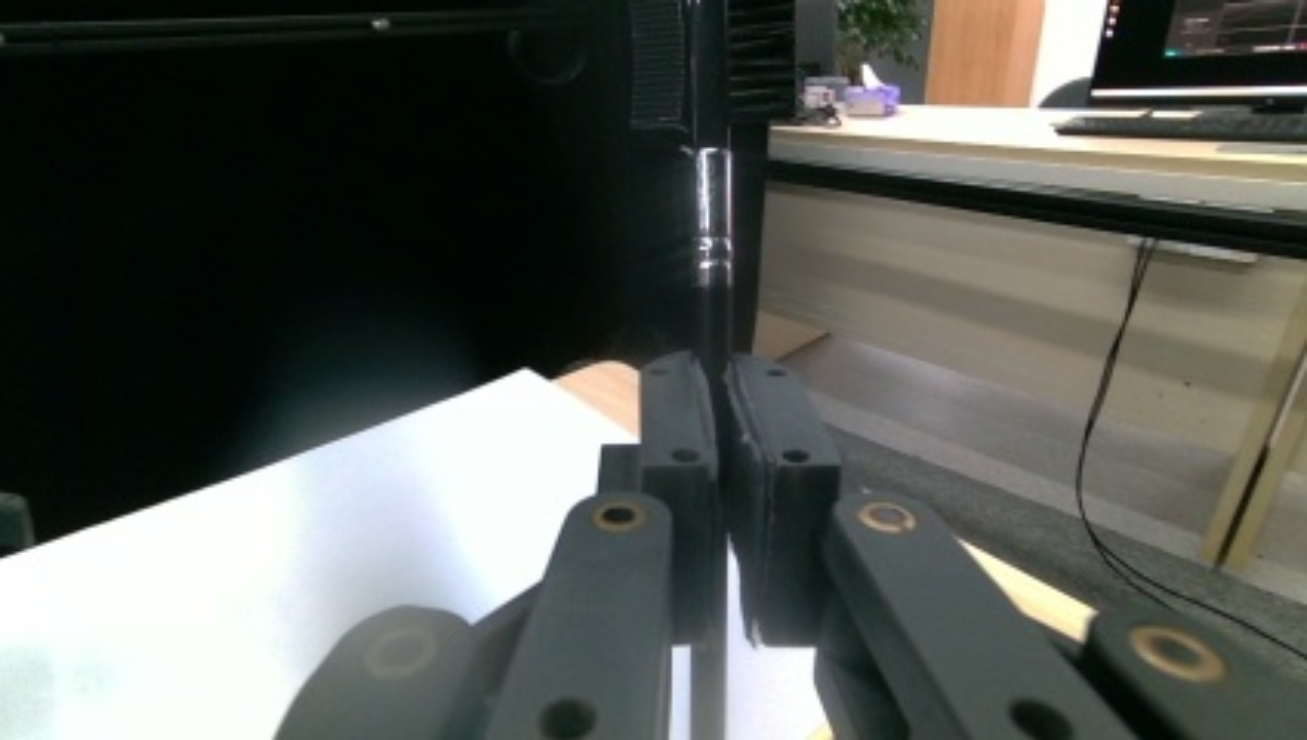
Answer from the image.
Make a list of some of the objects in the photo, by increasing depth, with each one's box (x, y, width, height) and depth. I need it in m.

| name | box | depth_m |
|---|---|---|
| wooden desk | [555, 364, 539, 277] | 0.657 |
| black computer monitor | [0, 0, 697, 540] | 0.846 |
| black keyboard | [1054, 114, 253, 31] | 1.156 |
| wooden desk | [761, 105, 546, 459] | 1.331 |
| black computer monitor | [1088, 0, 219, 111] | 1.369 |
| tissue pack | [845, 83, 55, 34] | 1.707 |

